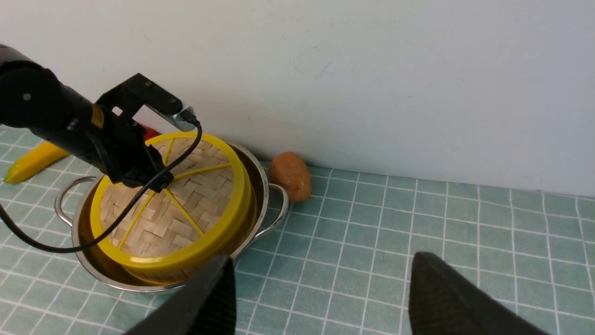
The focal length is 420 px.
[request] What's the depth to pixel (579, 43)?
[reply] 0.47 meters
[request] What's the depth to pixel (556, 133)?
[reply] 0.57 meters
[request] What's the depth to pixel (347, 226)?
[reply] 0.65 meters
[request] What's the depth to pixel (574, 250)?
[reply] 0.60 meters
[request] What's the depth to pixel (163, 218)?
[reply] 0.57 meters
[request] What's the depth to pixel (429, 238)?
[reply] 0.63 meters
